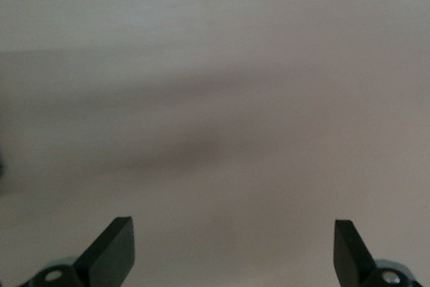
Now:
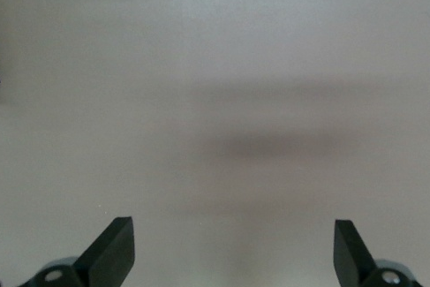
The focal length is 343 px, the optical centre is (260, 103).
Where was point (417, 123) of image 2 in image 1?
out of view
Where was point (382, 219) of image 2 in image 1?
[415, 216]
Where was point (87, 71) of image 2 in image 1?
[117, 136]
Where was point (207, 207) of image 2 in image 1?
[261, 248]
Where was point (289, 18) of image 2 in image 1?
[320, 49]
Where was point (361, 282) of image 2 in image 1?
on the gripper
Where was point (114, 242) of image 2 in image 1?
on the gripper
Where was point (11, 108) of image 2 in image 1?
[23, 196]
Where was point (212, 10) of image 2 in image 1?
[247, 50]
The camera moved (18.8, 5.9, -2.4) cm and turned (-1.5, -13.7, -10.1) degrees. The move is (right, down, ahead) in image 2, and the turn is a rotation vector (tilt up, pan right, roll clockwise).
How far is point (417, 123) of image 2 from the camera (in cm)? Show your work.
In image 1: out of view, so can't triangulate
Estimated depth: about 55.4 cm
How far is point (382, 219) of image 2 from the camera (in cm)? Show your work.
In image 1: (415, 216)
Lens distortion: small
Without the rotation = (415, 216) rotated by (1.5, 13.7, 10.1) degrees = (499, 258)
Disparity in x = 499 - 382 = 117 px
Pixels from centre = 499 - 260 = 239 px
Depth = (focal length * move right - pixels from centre * move ahead) / disparity = (343 * 18.8 - 239 * (-2.4)) / 117 = (6448.4 - (-573.6)) / 117 = 7022 / 117 = 60.0 cm
